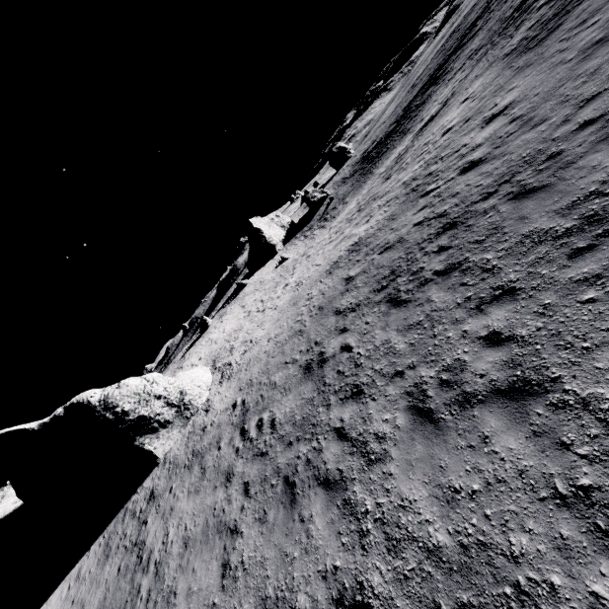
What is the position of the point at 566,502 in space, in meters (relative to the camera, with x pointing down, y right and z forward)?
(2.25, 2.98, 3.59)

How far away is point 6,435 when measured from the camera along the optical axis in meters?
17.2

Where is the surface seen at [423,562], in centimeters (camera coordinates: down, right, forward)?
(359, 167, 445)

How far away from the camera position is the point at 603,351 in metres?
4.16

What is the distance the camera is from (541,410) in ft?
14.3

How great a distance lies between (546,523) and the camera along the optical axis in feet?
11.9

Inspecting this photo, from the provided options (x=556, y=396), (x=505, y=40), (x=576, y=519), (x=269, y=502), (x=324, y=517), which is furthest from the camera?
(x=505, y=40)

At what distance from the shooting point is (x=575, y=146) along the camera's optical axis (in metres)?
6.99

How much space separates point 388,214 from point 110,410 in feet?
59.8

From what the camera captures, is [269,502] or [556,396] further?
[269,502]

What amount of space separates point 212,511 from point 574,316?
439 inches

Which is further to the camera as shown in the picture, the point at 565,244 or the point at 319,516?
the point at 319,516

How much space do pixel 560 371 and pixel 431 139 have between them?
19309 millimetres

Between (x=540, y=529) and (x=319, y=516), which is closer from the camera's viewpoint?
(x=540, y=529)

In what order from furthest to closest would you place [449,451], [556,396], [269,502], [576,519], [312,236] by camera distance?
[312,236] > [269,502] > [449,451] > [556,396] > [576,519]

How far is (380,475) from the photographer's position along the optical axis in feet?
19.6

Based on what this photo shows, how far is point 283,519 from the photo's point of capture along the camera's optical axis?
7467mm

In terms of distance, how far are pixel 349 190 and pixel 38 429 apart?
43.1 meters

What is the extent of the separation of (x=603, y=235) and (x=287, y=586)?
8476 millimetres

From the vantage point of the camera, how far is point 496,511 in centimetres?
410

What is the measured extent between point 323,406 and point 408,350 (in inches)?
121

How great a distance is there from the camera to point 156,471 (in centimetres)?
1719

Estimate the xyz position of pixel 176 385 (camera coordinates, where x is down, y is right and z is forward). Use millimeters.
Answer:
(4981, -7916, 19724)
